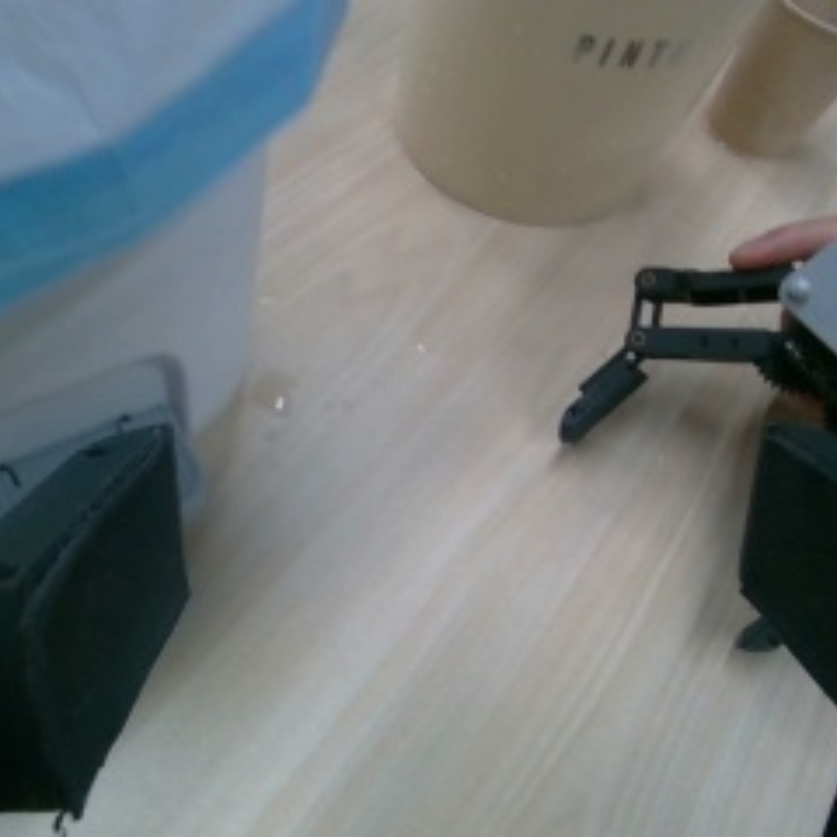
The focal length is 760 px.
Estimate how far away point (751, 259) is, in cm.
25.8
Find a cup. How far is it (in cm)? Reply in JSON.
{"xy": [552, 88], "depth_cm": 30.3}
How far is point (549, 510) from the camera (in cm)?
28.8
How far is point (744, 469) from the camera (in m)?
0.314
